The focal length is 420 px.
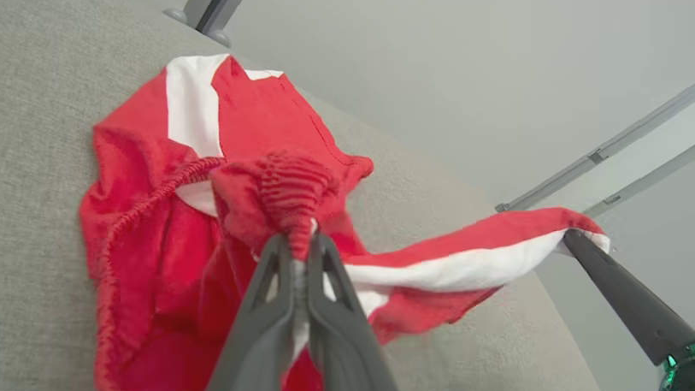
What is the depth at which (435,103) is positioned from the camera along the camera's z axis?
912 millimetres

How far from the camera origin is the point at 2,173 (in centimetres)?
16.6

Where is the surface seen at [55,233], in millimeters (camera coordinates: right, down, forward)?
(-125, 16, 167)

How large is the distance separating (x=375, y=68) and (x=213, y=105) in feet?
1.91

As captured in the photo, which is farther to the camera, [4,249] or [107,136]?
[107,136]

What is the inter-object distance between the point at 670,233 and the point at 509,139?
17.46 inches

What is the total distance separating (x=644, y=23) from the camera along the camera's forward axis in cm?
87.2

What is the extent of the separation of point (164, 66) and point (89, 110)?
3.57 inches

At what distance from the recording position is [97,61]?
0.25m

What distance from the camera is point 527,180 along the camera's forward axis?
1.22 meters

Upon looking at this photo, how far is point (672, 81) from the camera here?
102.6 centimetres

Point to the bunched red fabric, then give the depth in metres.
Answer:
(294,197), 0.103 metres

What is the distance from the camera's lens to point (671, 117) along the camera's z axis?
3.586ft

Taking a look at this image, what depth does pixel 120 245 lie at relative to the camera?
0.575 ft

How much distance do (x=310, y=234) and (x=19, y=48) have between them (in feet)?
0.73

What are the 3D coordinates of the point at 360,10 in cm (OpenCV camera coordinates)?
(2.0, -30.6, 71.2)

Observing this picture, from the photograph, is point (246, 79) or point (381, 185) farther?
point (381, 185)

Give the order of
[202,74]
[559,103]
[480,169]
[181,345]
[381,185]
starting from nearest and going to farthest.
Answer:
[181,345] → [202,74] → [381,185] → [559,103] → [480,169]
